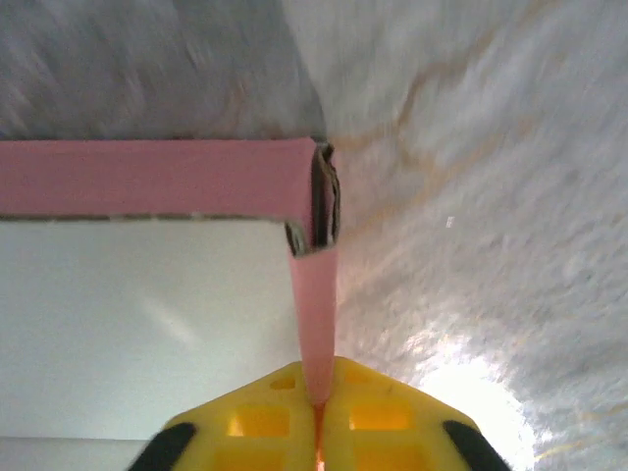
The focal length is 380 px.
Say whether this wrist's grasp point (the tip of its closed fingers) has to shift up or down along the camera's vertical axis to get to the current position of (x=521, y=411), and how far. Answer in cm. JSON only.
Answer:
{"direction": "down", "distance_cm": 2.3}

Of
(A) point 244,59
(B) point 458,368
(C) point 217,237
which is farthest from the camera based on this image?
(B) point 458,368

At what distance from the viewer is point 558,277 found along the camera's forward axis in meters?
0.084

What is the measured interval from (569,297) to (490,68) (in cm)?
6.1

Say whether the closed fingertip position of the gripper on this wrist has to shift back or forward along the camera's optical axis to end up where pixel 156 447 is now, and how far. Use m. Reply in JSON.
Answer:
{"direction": "back", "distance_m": 0.036}

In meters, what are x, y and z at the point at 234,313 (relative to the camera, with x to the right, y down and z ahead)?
(-0.021, 0.020, 0.100)

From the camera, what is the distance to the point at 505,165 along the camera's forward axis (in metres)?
0.067

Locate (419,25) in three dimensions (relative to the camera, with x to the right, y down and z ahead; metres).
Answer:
(0.015, -0.030, 0.053)

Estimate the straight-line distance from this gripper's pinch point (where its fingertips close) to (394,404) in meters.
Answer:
0.027

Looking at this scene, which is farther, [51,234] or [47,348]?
[47,348]

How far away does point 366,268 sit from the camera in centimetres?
8.6

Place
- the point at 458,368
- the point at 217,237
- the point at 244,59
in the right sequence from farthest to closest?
the point at 458,368
the point at 217,237
the point at 244,59

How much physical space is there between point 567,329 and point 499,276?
0.029 metres

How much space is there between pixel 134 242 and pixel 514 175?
7.9 centimetres

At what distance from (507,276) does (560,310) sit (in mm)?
20

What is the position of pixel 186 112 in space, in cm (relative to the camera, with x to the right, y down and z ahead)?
(-2.1, -2.1, 6.4)

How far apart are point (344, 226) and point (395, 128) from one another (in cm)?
2.3

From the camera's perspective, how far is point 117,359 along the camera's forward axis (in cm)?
11.8

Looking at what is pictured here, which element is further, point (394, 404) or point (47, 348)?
point (47, 348)

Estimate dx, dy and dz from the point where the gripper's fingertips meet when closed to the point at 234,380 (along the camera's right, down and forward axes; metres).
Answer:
(-0.027, 0.011, 0.029)

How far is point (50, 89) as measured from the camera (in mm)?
62

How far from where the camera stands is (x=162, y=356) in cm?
11.6

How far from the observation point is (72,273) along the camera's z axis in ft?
0.305

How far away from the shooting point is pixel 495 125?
0.062 metres

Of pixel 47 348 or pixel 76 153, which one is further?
pixel 47 348

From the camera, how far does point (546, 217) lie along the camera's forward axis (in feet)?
0.242
